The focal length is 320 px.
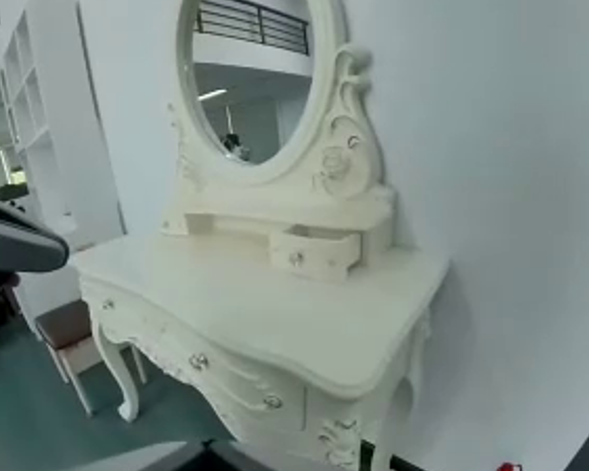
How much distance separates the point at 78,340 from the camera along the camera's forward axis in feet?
3.397

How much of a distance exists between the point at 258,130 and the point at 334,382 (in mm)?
727

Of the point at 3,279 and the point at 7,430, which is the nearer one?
the point at 3,279

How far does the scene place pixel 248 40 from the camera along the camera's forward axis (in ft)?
2.688

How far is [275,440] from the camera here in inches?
18.43

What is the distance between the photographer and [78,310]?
124.1 centimetres

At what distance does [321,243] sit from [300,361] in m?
0.259

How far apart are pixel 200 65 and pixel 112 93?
63.3cm

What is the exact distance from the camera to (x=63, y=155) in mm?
1278

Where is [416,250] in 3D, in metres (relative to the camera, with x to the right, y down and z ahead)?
(0.277, 0.028, 0.732)

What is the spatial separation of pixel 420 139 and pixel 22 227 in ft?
2.288

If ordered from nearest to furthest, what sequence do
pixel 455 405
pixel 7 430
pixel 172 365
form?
pixel 172 365
pixel 455 405
pixel 7 430

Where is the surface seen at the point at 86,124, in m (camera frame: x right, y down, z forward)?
(-0.992, -0.603, 1.353)

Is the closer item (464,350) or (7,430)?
(464,350)

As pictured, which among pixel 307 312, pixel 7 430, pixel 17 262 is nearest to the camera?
pixel 17 262

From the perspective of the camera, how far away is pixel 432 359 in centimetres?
76.4

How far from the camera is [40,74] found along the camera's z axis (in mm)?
1133

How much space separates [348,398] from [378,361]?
0.222 ft

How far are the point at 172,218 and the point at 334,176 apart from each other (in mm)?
527

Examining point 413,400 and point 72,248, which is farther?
point 72,248

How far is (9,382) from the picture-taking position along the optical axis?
1.235 metres

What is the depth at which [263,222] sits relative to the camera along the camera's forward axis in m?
0.828

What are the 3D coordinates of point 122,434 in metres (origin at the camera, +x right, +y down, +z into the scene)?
(-0.701, 0.840, 1.027)
